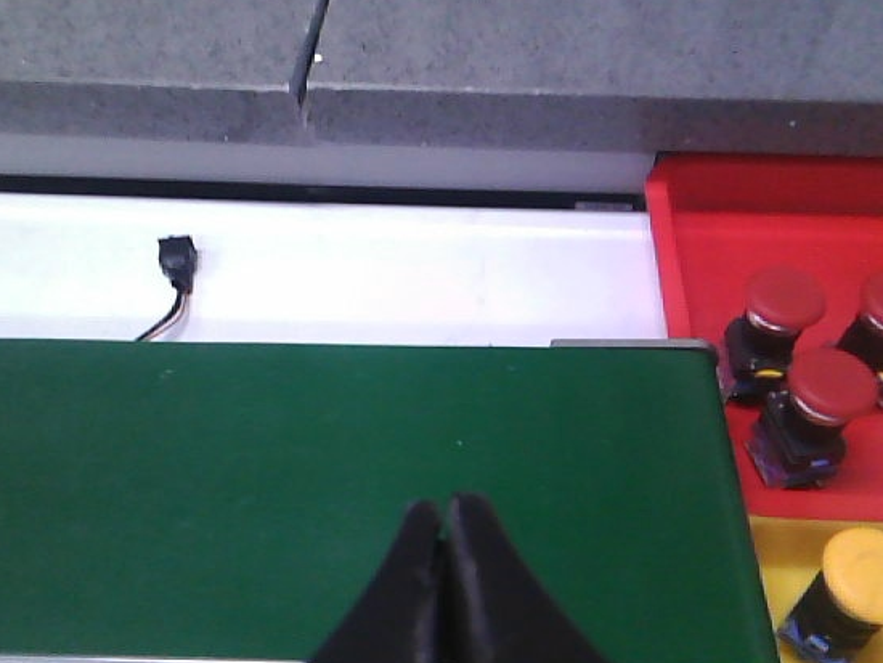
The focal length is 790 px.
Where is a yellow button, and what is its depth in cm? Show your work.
Pixel: (875, 578)
Endpoints: (875, 530), (875, 623)
Size in pixels = 623 - 530 = 93 px
True size ≈ 3.5 cm
Depth = focal length * true size / size in pixels = 790 * 3.5 / 93 = 29.7 cm
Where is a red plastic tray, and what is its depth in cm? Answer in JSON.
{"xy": [840, 219], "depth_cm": 52.3}
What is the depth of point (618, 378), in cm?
36.5
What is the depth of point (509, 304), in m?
0.486
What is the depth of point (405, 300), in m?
0.489
